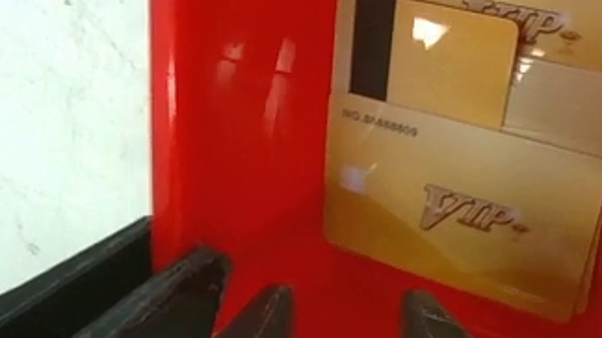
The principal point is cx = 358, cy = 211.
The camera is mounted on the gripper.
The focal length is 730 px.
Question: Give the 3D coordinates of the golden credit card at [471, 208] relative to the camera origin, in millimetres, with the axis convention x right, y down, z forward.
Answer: (33, -1, 216)

